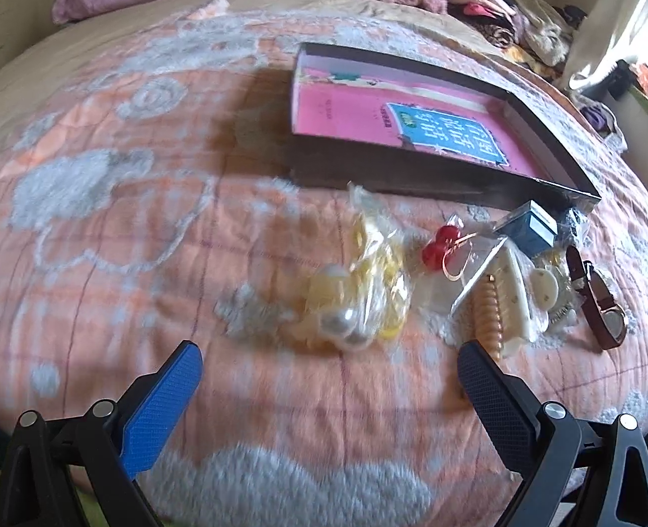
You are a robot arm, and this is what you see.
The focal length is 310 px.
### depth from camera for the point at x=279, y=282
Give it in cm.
approximately 16.4cm

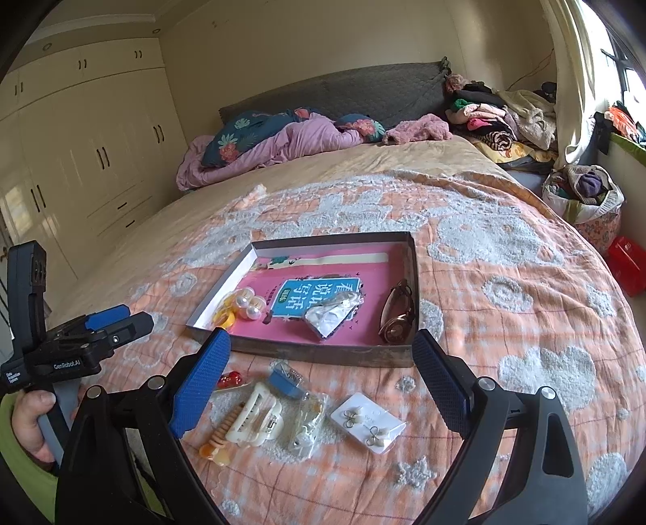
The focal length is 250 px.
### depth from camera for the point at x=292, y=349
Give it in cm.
approximately 25.9cm

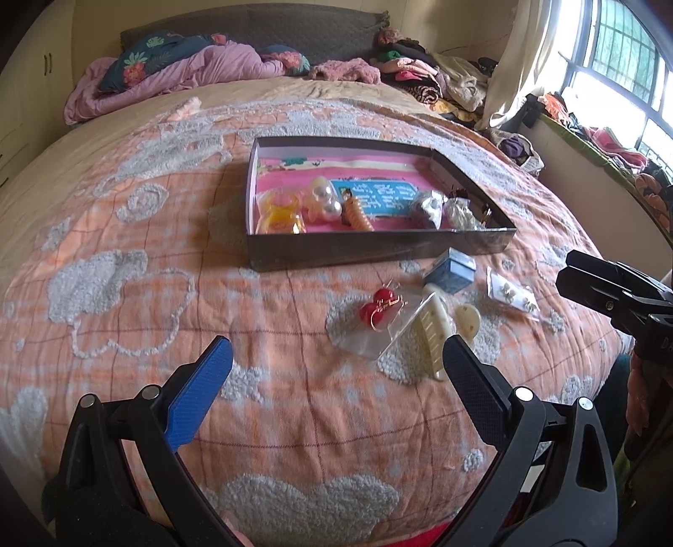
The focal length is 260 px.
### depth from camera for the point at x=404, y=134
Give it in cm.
approximately 55.1cm

